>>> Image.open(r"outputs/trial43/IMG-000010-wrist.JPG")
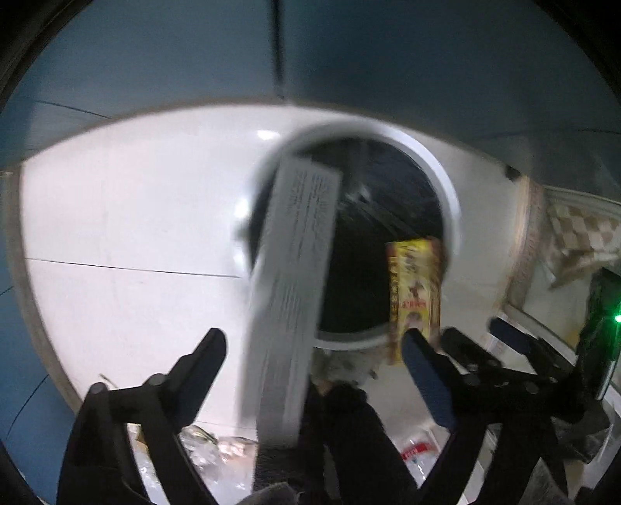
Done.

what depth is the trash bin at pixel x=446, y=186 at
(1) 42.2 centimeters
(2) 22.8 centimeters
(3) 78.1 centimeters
2
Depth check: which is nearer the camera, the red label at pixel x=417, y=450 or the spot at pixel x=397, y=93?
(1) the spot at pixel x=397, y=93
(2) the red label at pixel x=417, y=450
1
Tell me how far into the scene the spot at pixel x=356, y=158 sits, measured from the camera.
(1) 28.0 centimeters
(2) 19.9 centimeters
1
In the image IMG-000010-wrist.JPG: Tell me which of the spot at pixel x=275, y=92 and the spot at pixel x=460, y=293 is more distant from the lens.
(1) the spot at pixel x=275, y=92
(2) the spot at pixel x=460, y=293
2
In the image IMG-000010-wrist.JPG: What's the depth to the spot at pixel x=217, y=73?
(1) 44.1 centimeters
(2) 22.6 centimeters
2
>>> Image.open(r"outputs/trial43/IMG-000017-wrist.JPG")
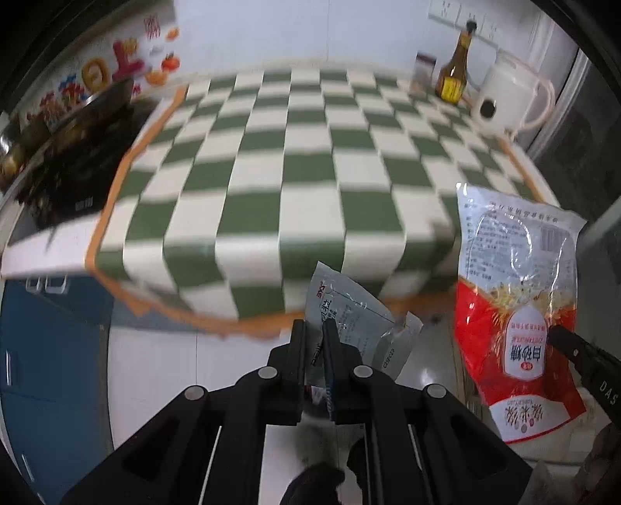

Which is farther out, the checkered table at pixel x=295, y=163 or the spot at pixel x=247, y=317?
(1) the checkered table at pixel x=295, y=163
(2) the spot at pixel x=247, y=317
2
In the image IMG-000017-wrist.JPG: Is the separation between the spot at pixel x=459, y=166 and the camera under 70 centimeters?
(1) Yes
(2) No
1
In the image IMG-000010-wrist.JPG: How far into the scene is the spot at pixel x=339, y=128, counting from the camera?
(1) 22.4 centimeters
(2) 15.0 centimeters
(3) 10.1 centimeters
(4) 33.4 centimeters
1
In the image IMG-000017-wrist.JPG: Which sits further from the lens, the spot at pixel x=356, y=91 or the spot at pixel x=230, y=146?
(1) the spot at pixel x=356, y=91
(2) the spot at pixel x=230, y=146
1
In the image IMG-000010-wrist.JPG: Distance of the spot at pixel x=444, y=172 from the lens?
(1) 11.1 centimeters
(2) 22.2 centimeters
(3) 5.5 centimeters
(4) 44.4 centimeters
2
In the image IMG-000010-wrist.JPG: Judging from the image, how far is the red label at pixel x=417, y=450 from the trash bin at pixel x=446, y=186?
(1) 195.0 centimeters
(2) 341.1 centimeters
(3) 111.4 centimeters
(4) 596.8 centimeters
3
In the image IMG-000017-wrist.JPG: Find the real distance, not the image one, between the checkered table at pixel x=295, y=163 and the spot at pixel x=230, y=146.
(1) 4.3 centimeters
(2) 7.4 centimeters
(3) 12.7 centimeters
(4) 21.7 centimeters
3
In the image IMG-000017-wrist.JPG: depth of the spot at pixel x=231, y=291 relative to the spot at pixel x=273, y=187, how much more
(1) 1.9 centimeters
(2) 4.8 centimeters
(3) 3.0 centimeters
2
